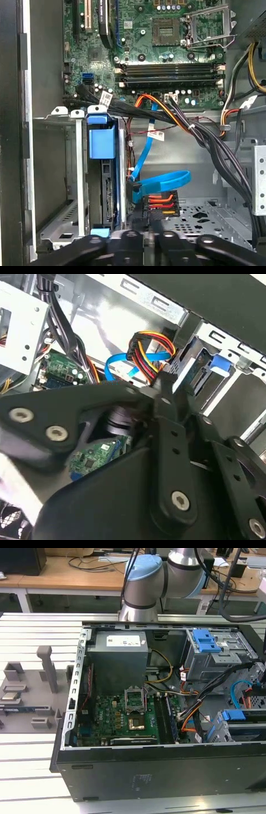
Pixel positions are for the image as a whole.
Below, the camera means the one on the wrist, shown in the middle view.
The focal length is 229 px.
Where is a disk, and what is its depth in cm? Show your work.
Pixel: (217, 363)
Endpoints: (211, 361), (229, 370)
Apparent size = sqrt((229 - 211)^2 + (370 - 361)^2) = 20 px
Actual size: about 1.7 cm
Depth = focal length * actual size / apparent size = 229 * 1.7 / 20 = 19.5 cm
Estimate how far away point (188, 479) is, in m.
0.072
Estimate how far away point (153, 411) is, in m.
0.113
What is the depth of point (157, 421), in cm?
9.7
